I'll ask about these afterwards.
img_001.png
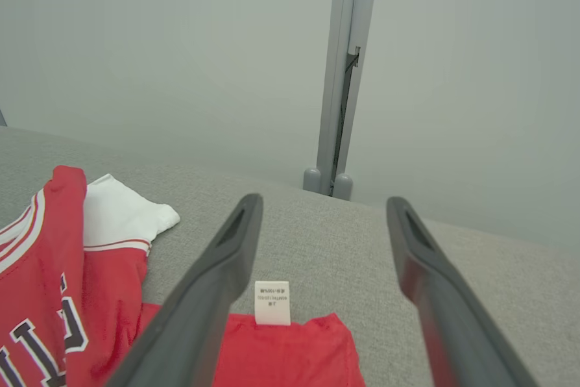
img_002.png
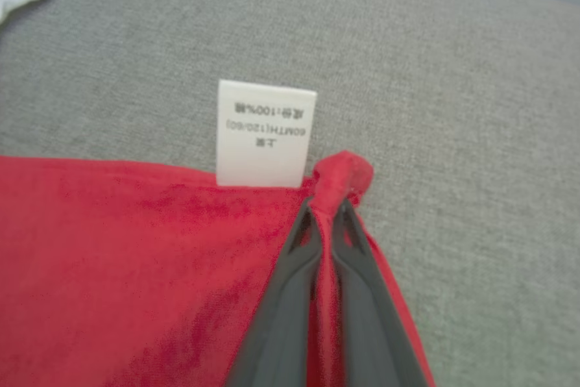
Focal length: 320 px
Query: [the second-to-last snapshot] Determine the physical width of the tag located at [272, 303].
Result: 2.5 centimeters
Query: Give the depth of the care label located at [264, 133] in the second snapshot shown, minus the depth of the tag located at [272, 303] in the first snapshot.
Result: -13.8 centimeters
